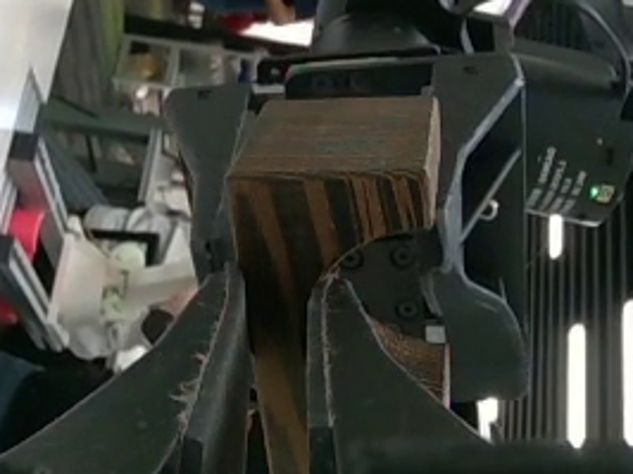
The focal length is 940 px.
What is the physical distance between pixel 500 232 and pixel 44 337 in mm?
1021

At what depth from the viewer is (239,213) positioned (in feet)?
0.44

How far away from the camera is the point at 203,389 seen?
0.10 metres

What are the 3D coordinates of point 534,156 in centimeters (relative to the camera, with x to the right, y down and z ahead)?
(7.7, -2.9, 32.7)

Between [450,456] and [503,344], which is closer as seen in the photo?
[450,456]

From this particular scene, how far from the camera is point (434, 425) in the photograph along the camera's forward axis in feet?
0.28

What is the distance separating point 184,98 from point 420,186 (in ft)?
0.38

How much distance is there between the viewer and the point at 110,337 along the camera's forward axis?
1.25 m

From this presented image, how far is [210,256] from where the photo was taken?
17.3cm

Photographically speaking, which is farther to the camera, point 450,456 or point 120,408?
point 120,408

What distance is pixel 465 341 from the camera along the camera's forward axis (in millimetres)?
250

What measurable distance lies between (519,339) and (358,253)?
11.7cm

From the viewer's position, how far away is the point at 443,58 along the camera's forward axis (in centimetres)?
23.5

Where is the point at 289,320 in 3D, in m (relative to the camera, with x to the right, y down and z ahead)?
(-0.004, 0.012, 0.143)

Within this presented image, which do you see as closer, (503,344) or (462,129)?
(462,129)

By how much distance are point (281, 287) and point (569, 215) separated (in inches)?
8.96

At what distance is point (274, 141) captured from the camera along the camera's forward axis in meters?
0.14

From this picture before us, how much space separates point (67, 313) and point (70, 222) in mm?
123

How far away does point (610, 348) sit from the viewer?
4.02 metres

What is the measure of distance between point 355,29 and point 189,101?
5.09 inches

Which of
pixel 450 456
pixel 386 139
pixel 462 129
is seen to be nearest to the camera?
pixel 450 456

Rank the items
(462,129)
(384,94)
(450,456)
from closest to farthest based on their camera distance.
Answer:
(450,456)
(462,129)
(384,94)

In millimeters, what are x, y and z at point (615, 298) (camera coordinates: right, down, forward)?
(1301, 266, 4076)
